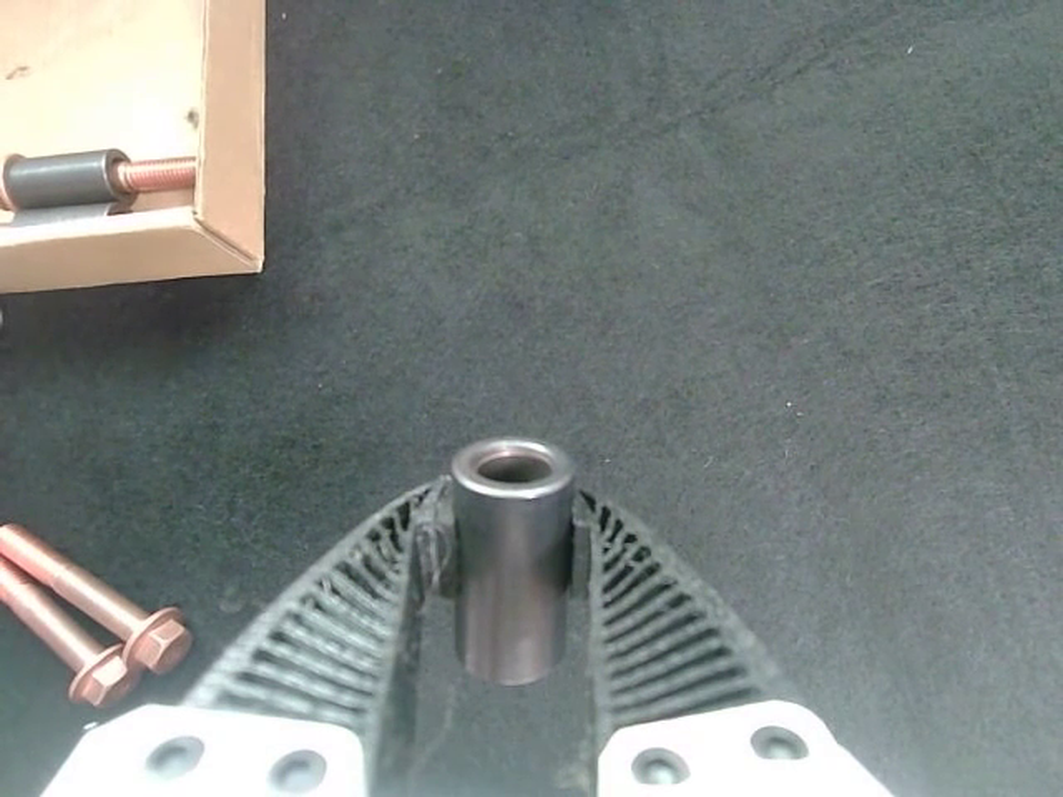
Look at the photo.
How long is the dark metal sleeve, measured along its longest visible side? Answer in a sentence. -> In real life, the dark metal sleeve is about 41 mm long.
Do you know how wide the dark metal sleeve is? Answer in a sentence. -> A grasp on the dark metal sleeve requires a jaw opening of about 19 mm.
